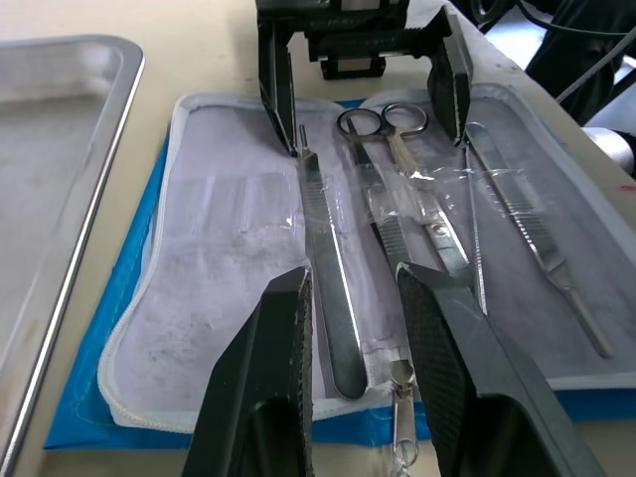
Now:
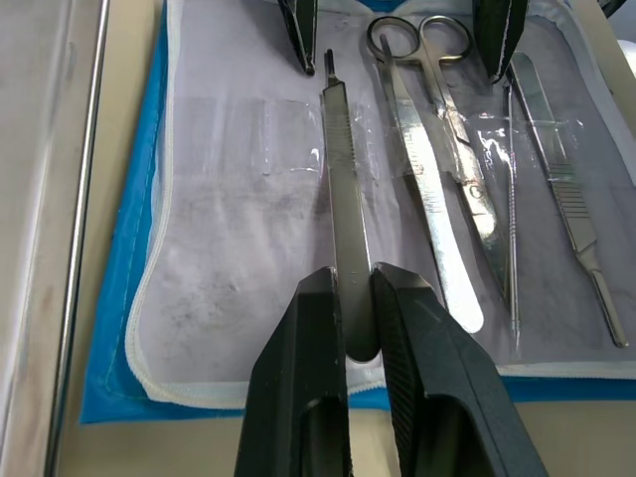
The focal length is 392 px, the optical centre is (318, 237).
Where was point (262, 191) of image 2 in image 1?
[241, 246]
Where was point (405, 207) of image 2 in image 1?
[372, 246]
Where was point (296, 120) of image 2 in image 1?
[274, 188]
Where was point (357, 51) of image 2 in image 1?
[330, 136]
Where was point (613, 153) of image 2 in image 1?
[571, 189]
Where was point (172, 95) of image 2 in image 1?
[171, 179]
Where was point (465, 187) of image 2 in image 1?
[429, 227]
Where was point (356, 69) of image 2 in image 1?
[329, 149]
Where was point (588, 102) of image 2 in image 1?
[540, 152]
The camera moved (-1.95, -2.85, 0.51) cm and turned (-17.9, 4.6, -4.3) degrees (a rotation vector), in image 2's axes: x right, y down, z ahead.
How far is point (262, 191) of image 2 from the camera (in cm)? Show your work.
In image 1: (241, 246)
Lens distortion: small
With the camera's turn undone = (241, 246) rotated by (17.9, -4.6, 4.3) degrees = (207, 112)
Shift in y = 112 - 191 = -79 px
Pixels from centre = 112 - 237 = -125 px
Depth = (focal length × move down - pixels from centre × move ahead) / shift = (392 × (-2.85) - (-125) × 0.51) / (-79) = (-1117.2 - (-63.75)) / (-79) = -1053.45 / (-79) = 13.3 cm
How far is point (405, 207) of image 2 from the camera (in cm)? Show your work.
In image 1: (372, 246)
Lens distortion: small
With the camera's turn undone = (372, 246) rotated by (17.9, -4.6, 4.3) degrees = (345, 124)
Shift in y = 124 - 207 = -83 px
Pixels from centre = 124 - 237 = -113 px
Depth = (focal length × move down - pixels from centre × move ahead) / shift = (392 × (-2.85) - (-113) × 0.51) / (-83) = (-1117.2 - (-57.63)) / (-83) = -1059.57 / (-83) = 12.8 cm
